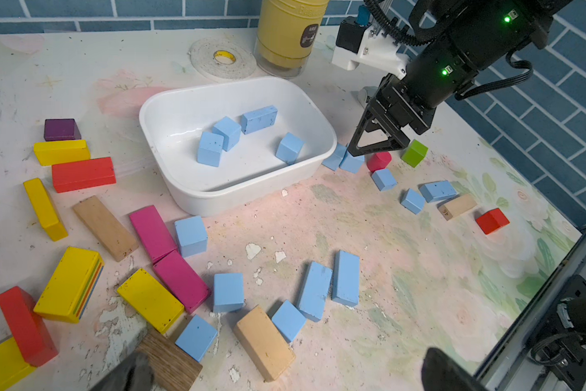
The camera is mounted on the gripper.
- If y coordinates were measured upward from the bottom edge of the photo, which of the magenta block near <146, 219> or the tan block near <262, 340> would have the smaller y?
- The tan block
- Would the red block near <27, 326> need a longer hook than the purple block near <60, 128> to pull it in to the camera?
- No
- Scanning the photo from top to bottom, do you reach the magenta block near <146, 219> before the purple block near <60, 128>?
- No
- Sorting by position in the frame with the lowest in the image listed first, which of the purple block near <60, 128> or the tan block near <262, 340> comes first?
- The tan block
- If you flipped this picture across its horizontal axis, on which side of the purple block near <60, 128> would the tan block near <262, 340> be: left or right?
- Right
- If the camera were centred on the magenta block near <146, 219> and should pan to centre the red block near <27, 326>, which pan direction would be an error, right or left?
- Right
